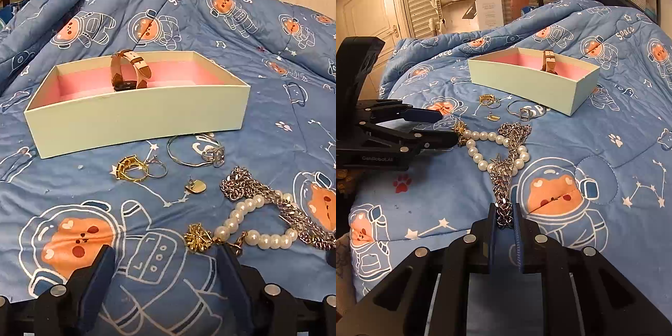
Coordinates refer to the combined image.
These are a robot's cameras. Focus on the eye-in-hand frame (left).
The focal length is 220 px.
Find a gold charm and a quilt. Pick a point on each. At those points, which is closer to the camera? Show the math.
Gold charm: at (197, 237), depth ≈ 12.7 cm
Quilt: at (311, 99), depth ≈ 28.1 cm
Depths: 12.7 < 28.1
Answer: gold charm
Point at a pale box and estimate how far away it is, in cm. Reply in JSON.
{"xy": [131, 120], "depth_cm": 17.5}
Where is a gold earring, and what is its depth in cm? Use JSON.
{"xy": [195, 186], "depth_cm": 16.0}
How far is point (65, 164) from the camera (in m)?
0.169
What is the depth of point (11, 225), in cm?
12.3
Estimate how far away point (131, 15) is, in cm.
30.3
